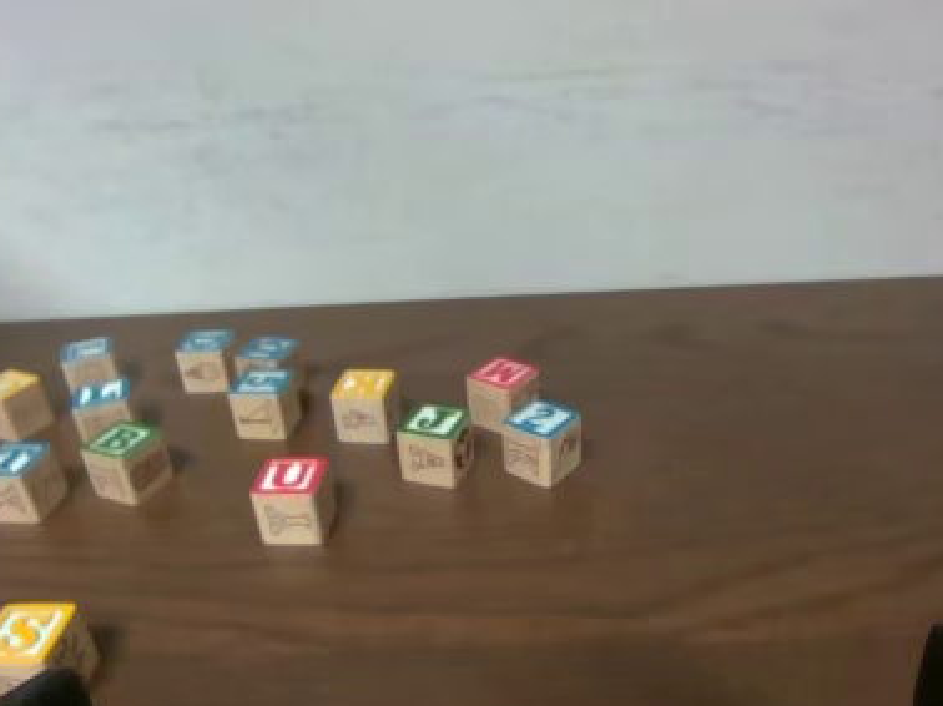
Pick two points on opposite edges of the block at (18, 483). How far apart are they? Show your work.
Physical size ≈ 4.1 cm
Opposite edges: (18, 442), (18, 522)
Size in pixels = 522 − 442 = 80 px
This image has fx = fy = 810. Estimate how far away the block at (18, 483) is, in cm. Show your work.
Distance from the camera = focal length × physical size ÷ size in pixels = 810 × 4.1 ÷ 80 = 41.5 cm
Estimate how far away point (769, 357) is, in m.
0.51
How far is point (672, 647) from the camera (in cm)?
31.6
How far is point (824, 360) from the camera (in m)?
0.51
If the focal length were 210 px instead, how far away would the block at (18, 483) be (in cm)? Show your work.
Distance from the camera = focal length × physical size ÷ size in pixels = 210 × 4.1 ÷ 80 = 10.8 cm
